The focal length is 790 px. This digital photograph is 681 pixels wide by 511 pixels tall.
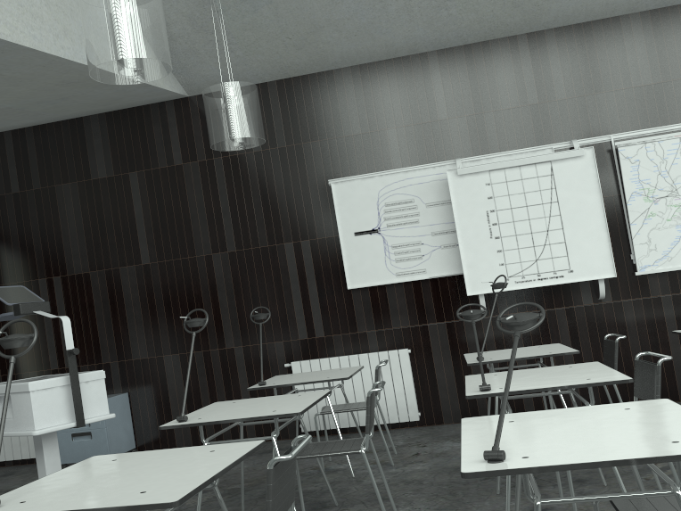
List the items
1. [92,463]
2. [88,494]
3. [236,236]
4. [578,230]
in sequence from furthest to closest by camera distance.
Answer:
1. [236,236]
2. [578,230]
3. [92,463]
4. [88,494]

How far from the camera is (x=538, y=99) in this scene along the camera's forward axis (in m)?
6.91

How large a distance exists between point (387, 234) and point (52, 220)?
324cm

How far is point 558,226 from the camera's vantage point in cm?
658

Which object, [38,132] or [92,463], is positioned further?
[38,132]

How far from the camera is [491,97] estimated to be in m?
6.98

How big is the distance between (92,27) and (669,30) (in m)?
5.21

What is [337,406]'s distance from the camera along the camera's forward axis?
5.73 meters

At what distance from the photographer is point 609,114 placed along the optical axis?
6.81 meters

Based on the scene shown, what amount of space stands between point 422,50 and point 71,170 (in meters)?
3.48

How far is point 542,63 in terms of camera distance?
694cm

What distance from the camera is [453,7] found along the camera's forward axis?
658 centimetres

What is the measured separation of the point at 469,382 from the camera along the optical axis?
13.2 ft

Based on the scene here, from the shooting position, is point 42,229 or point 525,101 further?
point 42,229

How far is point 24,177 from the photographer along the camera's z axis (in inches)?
299

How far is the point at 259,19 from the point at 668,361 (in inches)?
172

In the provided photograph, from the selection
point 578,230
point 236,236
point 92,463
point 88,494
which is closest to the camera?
point 88,494

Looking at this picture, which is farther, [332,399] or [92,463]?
[332,399]

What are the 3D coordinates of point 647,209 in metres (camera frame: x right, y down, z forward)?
(2.50, -0.37, 6.59)

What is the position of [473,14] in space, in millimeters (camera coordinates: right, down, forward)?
(1101, -1994, 6689)

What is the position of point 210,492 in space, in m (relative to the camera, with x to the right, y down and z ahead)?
(-0.87, 1.59, 5.21)

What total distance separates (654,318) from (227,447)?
15.9 feet

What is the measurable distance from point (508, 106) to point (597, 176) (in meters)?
0.98
